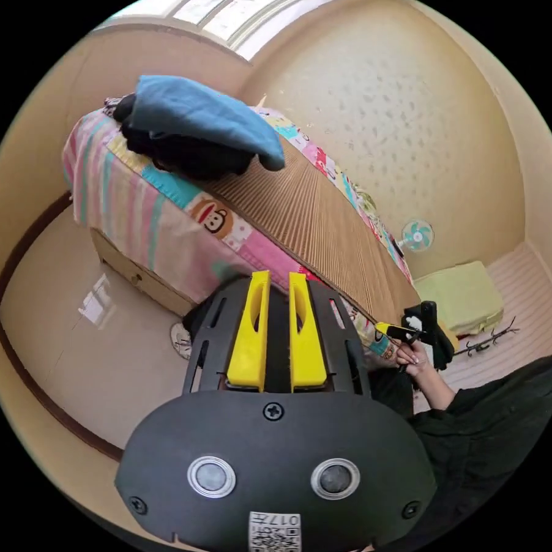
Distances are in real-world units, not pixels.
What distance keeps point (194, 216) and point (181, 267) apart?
14.8cm

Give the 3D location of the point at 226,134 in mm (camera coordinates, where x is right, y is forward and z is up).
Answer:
(-70, 186, 194)

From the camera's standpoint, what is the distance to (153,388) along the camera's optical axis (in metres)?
0.513

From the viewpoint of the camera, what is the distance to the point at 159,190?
23.2 cm

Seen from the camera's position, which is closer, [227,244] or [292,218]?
[227,244]

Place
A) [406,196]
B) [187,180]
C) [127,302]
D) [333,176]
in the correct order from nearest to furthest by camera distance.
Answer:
[187,180], [127,302], [333,176], [406,196]

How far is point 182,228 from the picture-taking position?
27.3cm

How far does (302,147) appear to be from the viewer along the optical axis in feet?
3.100

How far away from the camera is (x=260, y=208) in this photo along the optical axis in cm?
34.0

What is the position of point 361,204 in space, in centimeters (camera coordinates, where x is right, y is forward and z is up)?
(74.6, 133.1, 62.5)

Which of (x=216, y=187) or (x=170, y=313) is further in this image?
(x=170, y=313)

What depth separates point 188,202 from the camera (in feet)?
0.833

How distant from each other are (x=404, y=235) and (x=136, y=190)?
2.177 m

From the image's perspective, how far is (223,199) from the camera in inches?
11.23

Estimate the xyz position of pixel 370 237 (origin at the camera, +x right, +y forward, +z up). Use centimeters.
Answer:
(57.5, 95.0, 23.9)

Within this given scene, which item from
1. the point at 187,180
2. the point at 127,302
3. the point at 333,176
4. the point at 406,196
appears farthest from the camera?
the point at 406,196

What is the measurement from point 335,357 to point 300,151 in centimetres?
109.6

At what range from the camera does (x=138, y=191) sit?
23.2cm

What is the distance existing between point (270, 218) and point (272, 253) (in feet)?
0.273

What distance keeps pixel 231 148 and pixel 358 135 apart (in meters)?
1.733

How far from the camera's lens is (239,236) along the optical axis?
28.8 cm

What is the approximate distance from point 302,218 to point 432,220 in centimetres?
219.2

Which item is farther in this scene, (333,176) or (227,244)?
(333,176)
